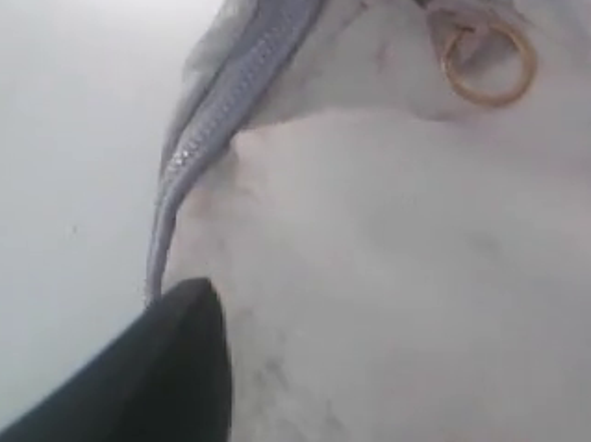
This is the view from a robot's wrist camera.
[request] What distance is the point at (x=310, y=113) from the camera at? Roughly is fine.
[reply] ~0.31 m
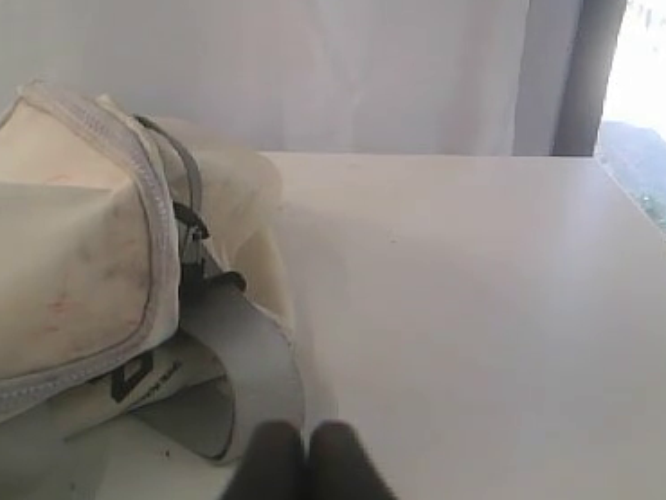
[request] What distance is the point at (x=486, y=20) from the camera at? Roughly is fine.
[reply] ~0.71 m
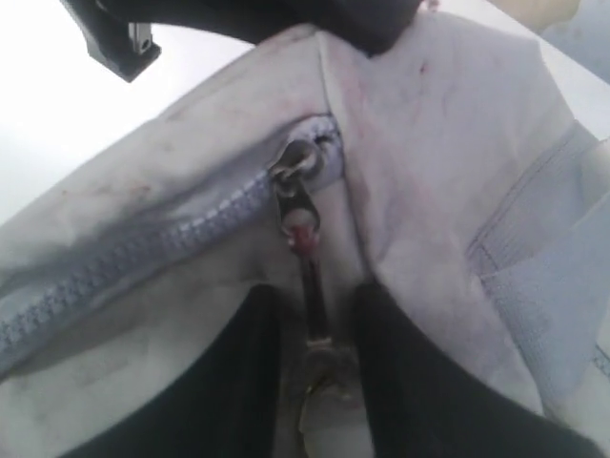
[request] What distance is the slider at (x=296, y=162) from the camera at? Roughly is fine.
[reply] ~0.11 m
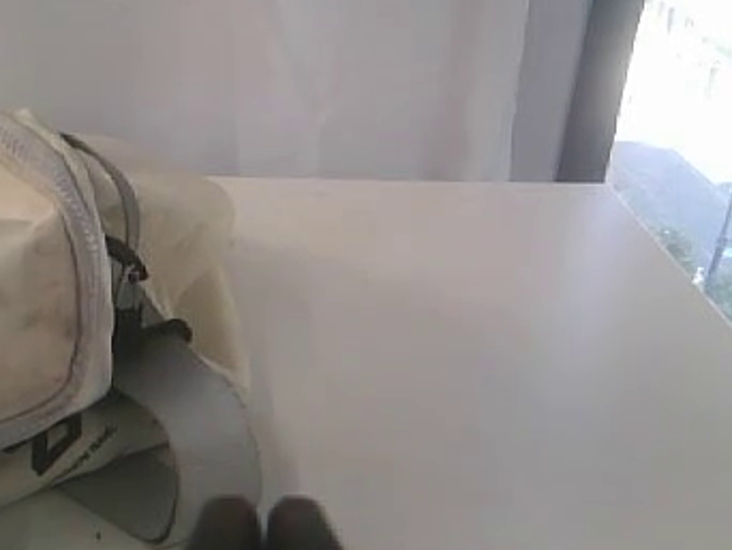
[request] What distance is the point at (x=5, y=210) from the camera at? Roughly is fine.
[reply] ~0.40 m
